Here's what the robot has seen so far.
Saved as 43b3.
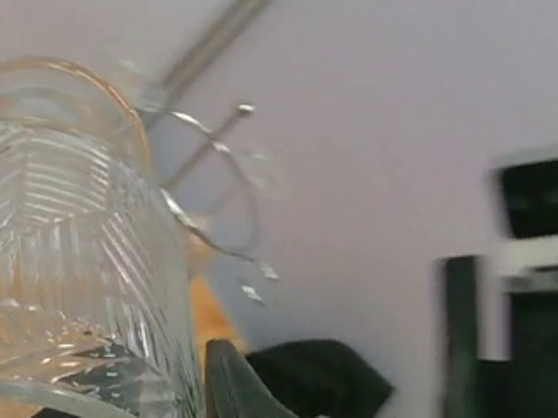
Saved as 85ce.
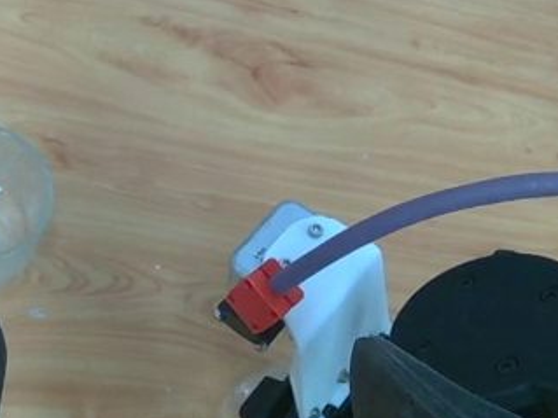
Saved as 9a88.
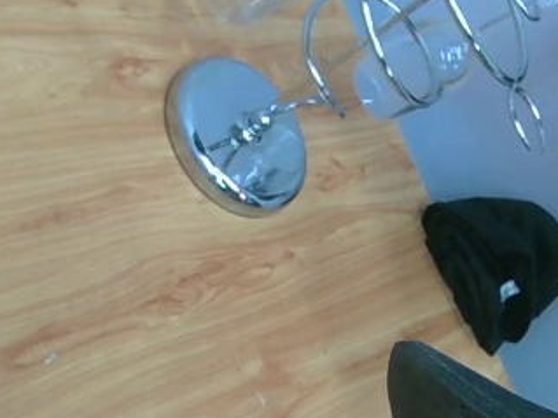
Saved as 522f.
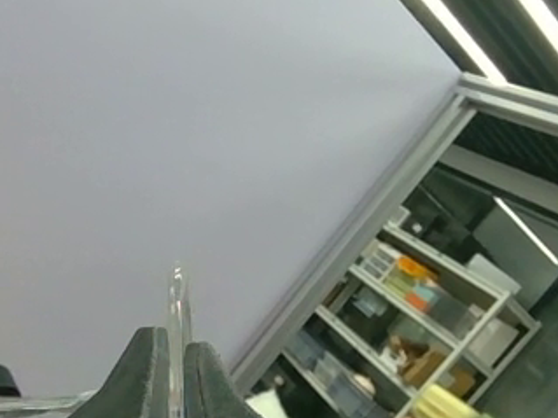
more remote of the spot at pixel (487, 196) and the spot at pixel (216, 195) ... the spot at pixel (487, 196)
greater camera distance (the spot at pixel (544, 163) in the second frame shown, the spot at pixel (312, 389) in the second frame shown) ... the spot at pixel (544, 163) in the second frame shown
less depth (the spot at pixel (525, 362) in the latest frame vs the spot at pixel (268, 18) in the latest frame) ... the spot at pixel (268, 18) in the latest frame
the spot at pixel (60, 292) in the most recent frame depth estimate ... 83 cm
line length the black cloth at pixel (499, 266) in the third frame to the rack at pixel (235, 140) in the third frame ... 33 cm
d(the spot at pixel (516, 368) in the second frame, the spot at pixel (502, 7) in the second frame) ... 53 cm
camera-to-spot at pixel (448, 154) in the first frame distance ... 85 cm
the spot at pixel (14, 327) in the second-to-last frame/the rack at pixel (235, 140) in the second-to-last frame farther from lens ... the rack at pixel (235, 140) in the second-to-last frame
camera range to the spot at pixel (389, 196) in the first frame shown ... 89 cm
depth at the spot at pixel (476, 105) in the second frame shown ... 63 cm
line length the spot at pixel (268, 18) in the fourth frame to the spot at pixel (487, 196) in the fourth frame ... 459 cm
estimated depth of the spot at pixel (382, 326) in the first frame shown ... 90 cm
